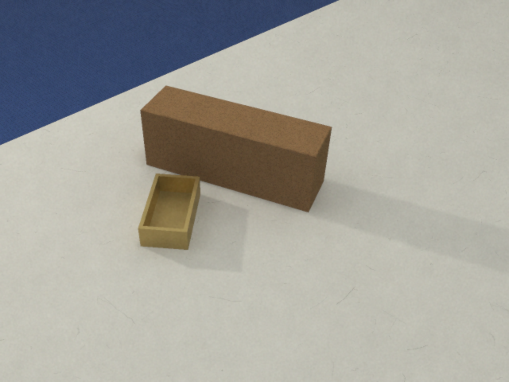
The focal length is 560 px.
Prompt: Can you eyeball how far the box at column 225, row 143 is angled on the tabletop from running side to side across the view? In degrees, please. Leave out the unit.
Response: 22

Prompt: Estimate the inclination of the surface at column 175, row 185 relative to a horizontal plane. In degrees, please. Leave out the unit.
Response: 90

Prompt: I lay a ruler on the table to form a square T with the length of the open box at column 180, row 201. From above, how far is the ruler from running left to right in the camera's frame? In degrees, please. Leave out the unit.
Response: 2

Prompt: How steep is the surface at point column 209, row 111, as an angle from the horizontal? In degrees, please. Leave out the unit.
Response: 0

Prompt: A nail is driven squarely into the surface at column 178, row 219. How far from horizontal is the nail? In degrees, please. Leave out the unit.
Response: 90

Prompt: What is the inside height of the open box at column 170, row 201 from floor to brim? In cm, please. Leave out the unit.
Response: 1.9

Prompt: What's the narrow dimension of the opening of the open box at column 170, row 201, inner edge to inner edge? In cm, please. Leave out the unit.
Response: 3.6

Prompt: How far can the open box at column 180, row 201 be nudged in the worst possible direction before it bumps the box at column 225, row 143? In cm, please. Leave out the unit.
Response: 1.8

